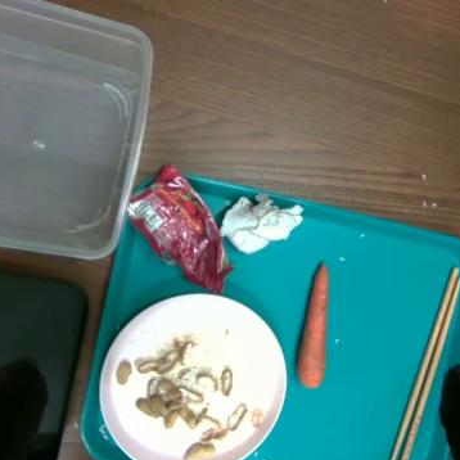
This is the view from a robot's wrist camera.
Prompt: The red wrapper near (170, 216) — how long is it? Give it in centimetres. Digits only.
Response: 11.7

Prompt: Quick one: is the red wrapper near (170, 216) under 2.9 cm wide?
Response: No.

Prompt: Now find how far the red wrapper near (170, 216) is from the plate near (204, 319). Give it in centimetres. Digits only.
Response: 11.1

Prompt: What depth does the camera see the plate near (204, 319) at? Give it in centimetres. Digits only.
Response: 42.8

